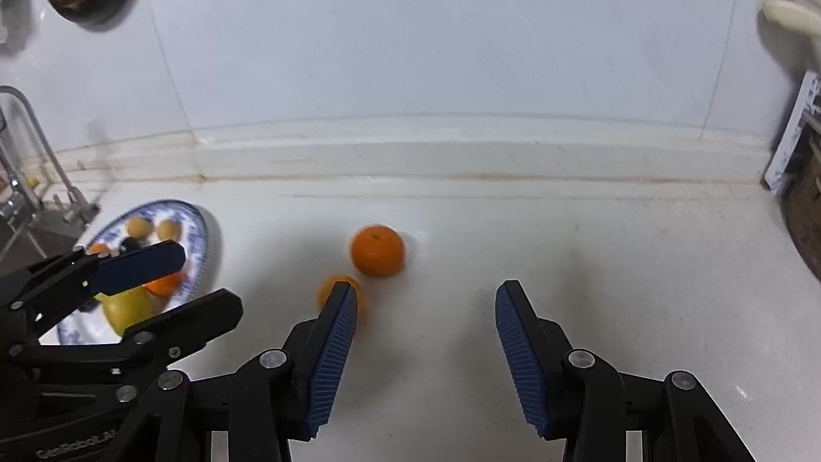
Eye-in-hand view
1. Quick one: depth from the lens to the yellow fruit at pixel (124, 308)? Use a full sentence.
The depth of the yellow fruit at pixel (124, 308) is 7.9 in.
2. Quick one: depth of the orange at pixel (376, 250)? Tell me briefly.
The depth of the orange at pixel (376, 250) is 10.2 in.
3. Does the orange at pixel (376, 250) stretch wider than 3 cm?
Yes.
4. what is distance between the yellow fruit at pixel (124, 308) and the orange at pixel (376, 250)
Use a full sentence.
The yellow fruit at pixel (124, 308) and the orange at pixel (376, 250) sit about 8.5 in from each other.
